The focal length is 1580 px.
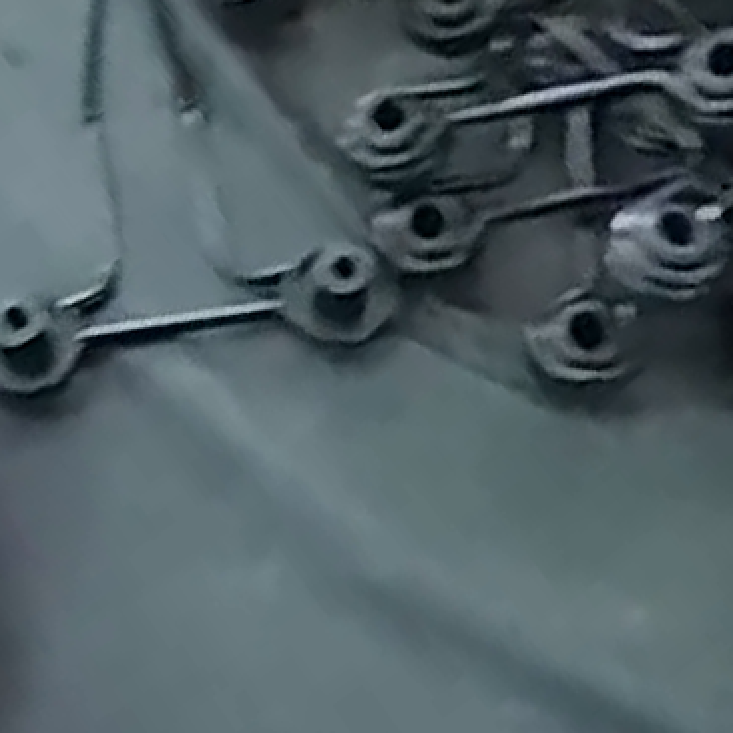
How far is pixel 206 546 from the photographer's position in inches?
23.01

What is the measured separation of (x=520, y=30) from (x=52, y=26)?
0.629ft

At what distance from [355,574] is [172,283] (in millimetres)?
134

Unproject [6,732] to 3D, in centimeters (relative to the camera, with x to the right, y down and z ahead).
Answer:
(-12.9, 13.1, 55.8)

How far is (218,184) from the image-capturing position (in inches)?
24.64

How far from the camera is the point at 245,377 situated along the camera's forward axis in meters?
0.60

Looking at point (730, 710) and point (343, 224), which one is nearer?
point (730, 710)

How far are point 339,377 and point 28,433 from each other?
0.395 ft

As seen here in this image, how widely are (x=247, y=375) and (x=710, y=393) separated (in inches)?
6.90

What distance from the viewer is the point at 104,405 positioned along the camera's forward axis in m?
0.60

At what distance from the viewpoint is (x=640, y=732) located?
559 mm

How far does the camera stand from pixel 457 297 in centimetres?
62.0

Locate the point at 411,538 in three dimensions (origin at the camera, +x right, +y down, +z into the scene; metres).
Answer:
(0.016, 0.064, 0.582)

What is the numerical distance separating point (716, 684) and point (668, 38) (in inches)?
9.32

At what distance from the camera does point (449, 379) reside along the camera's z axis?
1.988 ft

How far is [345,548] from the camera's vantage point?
0.58 m

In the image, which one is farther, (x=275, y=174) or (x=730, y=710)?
(x=275, y=174)

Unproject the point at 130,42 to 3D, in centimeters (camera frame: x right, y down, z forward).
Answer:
(-9.4, -12.9, 62.9)

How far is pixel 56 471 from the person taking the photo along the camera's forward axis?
591mm

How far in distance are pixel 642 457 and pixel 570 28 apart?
0.16 meters
